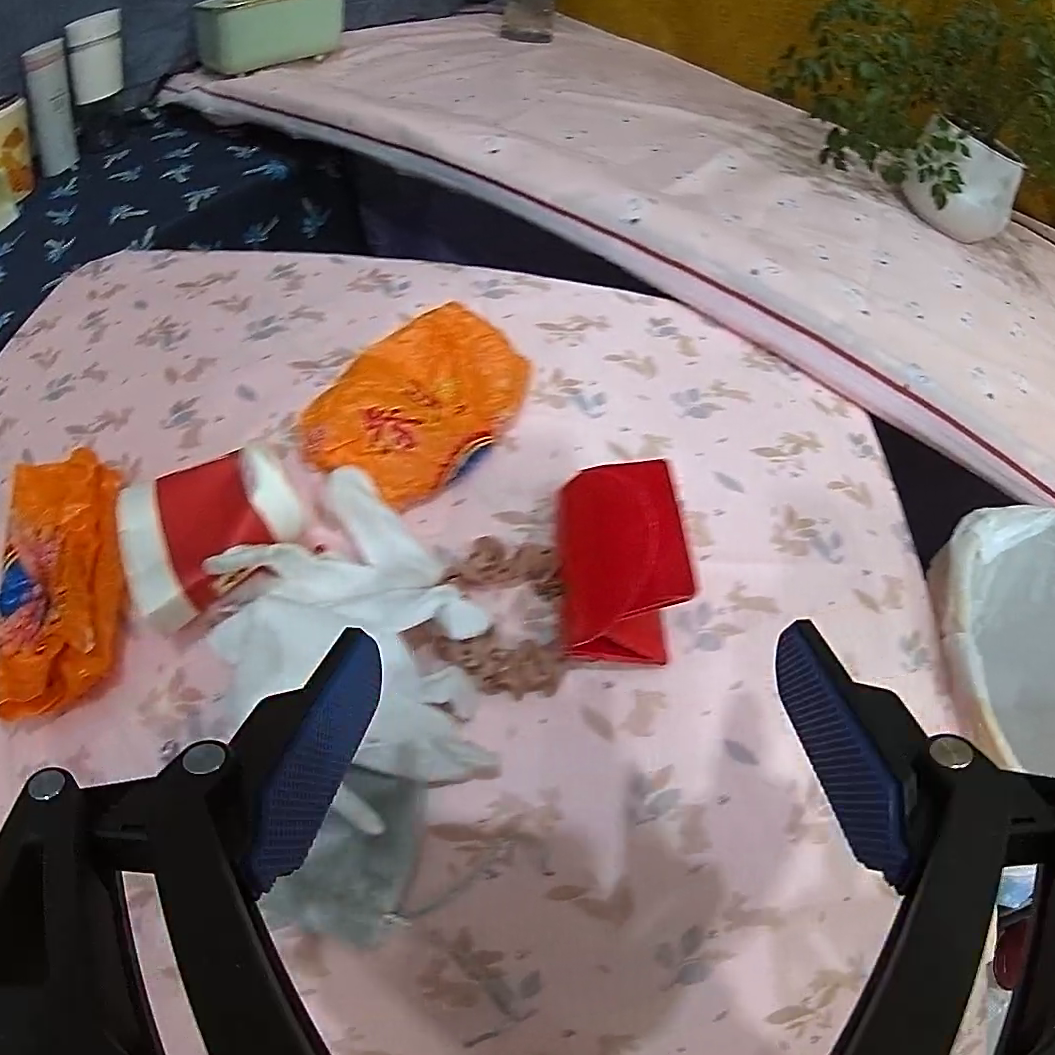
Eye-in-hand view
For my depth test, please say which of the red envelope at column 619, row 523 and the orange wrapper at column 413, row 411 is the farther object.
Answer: The orange wrapper.
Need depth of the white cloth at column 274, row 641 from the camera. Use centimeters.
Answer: Approximately 19 cm.
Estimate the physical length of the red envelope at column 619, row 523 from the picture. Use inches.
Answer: Approximately 4 in.
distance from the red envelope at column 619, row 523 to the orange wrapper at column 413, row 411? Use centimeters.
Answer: Approximately 12 cm.
